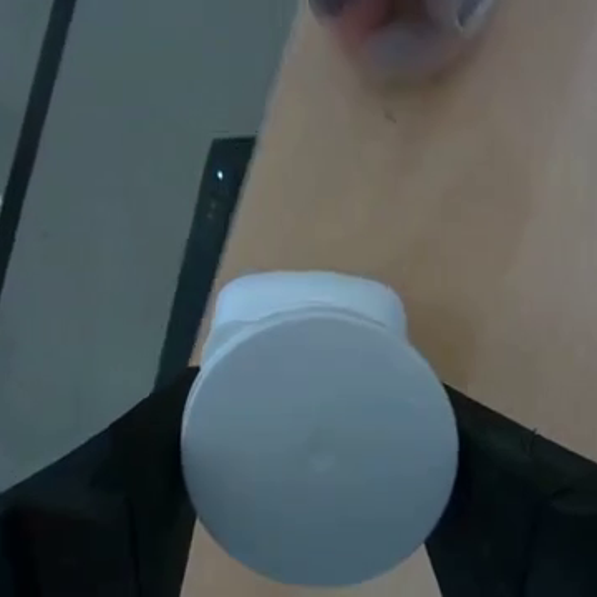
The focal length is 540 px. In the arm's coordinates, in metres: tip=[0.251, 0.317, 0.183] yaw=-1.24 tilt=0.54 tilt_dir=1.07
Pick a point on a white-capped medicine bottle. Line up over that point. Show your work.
White-capped medicine bottle: pixel (317, 435)
Where the gripper would land: (308, 396)
Offset right in the picture ≈ 0.011 m
Offset up in the picture ≈ -0.002 m
Picture right, in the arm's axes = (cos(yaw), sin(yaw)) = (cos(-1.24), sin(-1.24)) = (0.325, -0.946)
Picture up, in the arm's axes = (-sin(yaw), cos(yaw)) = (0.946, 0.325)
Move = offset right * picture right + offset up * picture up = 0.011 * (0.325, -0.946) + (-0.002) * (0.946, 0.325) = (0.002, -0.011) m
New position = tip + move = (0.251, 0.317) + (0.002, -0.011) = (0.253, 0.306) m
Length of the move = sqrt(0.002^2 + (-0.011)^2) = 0.011 m
Lined up before the move (within 0.02 m)? 0.011 < 0.02, so yes
